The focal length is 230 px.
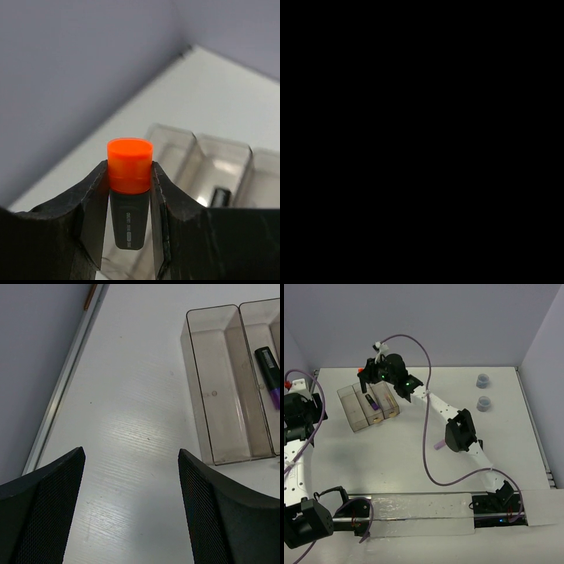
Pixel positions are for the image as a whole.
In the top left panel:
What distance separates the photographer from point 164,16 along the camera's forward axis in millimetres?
499

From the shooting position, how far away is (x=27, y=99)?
446 mm

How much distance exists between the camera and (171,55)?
56.9 centimetres

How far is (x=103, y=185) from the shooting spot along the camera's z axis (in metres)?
0.110

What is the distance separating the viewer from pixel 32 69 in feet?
1.380

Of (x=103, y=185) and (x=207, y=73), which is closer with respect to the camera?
(x=103, y=185)

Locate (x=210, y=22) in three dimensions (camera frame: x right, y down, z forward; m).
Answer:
(0.136, -0.225, 0.434)

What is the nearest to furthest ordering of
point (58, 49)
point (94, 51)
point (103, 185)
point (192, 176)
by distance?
point (103, 185), point (192, 176), point (58, 49), point (94, 51)

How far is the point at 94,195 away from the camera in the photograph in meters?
0.091

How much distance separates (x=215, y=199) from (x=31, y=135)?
39.2 centimetres

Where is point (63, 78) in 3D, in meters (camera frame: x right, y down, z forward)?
(-0.154, -0.124, 0.460)

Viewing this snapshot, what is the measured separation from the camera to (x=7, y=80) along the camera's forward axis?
1.340ft

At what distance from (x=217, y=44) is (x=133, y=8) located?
7.28 inches

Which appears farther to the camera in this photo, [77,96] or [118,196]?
[77,96]

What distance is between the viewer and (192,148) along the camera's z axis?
0.334 metres

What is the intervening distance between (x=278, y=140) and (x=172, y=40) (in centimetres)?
33.9

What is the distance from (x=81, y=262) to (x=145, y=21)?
0.503 meters
